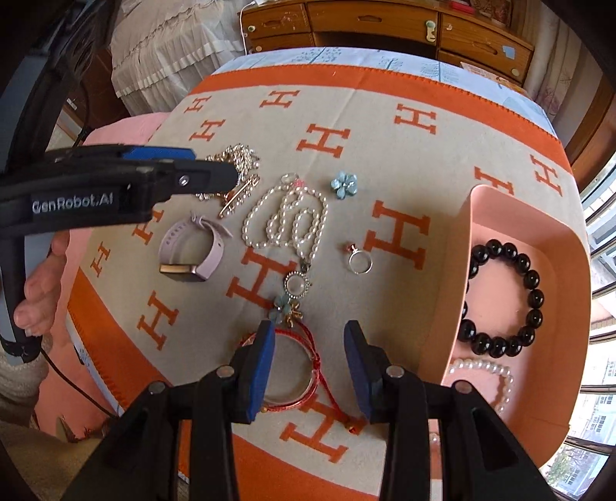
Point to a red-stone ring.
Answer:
[358, 260]

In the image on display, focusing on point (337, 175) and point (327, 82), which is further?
point (327, 82)

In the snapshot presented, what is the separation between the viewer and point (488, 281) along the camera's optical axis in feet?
0.442

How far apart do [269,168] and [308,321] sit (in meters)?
0.145

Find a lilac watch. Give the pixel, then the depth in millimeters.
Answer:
(193,251), 196 millimeters

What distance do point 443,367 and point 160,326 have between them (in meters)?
0.219

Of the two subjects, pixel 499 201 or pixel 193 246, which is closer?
pixel 499 201

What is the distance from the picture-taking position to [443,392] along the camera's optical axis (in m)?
0.068

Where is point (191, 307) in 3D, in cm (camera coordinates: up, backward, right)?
(-3.5, -17.9, -9.9)

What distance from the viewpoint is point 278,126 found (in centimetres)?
22.8

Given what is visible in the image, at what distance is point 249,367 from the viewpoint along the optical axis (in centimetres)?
8.1

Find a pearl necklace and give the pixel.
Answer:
(287, 220)

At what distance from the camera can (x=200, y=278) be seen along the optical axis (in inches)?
6.96

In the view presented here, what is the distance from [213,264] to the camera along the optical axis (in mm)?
179

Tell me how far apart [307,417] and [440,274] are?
135mm

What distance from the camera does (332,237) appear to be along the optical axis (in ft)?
0.568

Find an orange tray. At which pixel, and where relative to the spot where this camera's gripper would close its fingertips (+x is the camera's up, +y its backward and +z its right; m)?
(468, 216), offset (0.065, 0.016, 0.092)

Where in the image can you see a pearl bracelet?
[489, 374]

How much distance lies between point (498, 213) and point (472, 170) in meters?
0.066

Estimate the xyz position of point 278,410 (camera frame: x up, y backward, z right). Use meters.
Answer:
(-0.099, -0.138, -0.021)

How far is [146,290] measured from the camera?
0.645 feet

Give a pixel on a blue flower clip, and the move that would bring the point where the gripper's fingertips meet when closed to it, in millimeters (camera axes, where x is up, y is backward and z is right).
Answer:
(345, 184), offset (99, -42, 27)

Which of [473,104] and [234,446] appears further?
[473,104]
